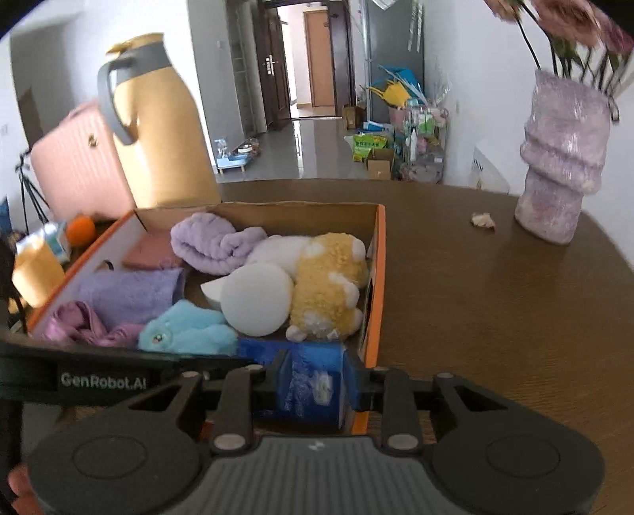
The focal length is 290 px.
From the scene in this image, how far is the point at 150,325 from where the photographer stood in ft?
0.726

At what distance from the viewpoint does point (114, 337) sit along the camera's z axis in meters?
0.211

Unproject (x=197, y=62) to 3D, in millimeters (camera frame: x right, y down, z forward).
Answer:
(-1072, -1981, 1888)

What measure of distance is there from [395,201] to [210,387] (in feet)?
1.309

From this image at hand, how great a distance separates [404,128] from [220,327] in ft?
6.987

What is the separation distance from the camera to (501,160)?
869 millimetres

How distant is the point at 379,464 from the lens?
0.157ft

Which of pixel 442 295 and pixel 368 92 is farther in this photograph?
pixel 368 92

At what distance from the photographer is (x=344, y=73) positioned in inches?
135.30

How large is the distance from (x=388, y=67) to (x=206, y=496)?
8.955 ft

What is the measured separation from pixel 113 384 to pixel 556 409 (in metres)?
0.293

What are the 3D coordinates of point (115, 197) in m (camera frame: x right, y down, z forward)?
(-0.367, -0.159, 0.423)

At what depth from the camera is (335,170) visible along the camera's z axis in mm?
2492

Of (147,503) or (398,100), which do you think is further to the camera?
(398,100)

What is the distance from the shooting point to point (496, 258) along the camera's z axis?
0.311m

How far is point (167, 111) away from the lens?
11.79 inches

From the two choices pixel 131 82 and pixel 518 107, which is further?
pixel 518 107
